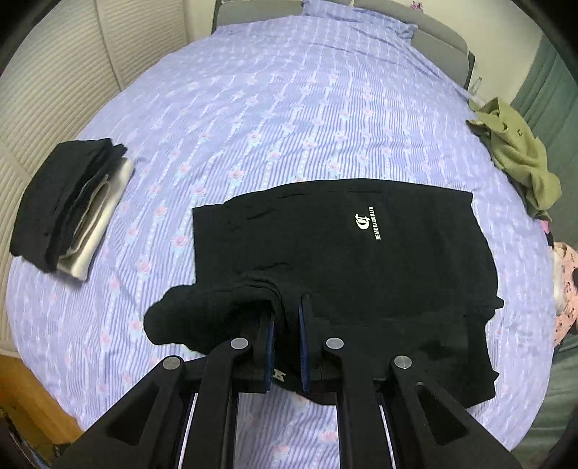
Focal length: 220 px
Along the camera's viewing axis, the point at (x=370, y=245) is 288 millimeters out.
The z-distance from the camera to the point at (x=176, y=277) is 271 millimeters.
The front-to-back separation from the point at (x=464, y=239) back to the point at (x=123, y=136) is 69 millimeters.
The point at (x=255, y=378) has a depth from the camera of 66 millimeters.
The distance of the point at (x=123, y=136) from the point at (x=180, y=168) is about 244 millimeters.
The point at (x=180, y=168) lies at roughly 338 millimeters from the camera.
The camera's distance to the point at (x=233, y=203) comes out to 302 millimeters.
